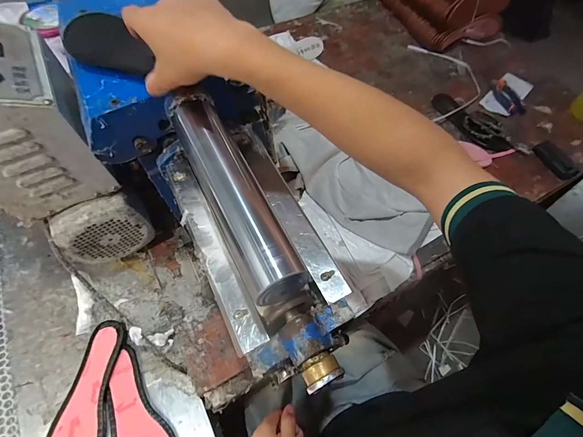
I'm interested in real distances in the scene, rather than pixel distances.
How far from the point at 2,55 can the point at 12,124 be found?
10.4 centimetres

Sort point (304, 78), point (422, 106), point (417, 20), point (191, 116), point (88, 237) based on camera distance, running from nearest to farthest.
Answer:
point (304, 78) → point (191, 116) → point (88, 237) → point (422, 106) → point (417, 20)

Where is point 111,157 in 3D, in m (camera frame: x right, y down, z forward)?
(-0.223, -0.076, 0.424)

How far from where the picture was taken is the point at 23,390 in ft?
1.83

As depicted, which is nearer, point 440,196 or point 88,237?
point 440,196

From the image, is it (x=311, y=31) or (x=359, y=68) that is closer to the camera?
(x=359, y=68)

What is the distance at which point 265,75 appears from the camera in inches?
11.49

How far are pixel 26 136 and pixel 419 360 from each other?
1.35 m

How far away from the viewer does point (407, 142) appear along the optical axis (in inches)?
11.67

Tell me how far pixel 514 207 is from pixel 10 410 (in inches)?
31.23

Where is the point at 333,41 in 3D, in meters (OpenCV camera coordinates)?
(0.142, -0.573, 1.042)

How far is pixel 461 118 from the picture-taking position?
0.83 metres

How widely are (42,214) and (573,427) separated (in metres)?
0.66

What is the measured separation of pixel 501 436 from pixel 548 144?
865mm

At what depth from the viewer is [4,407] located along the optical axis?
576 mm

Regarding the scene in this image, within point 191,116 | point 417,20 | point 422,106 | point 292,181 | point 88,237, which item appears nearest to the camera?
point 191,116

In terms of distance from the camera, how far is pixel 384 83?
3.061 feet

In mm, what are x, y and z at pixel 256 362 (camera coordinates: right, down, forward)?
(-32, 139, 312)

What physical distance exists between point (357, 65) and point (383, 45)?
157mm

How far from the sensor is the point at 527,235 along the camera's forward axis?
24.4 centimetres

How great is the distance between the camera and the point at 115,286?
2.112 ft

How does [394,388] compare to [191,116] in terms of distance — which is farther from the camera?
[394,388]

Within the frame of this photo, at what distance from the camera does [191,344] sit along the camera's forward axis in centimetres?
55.9
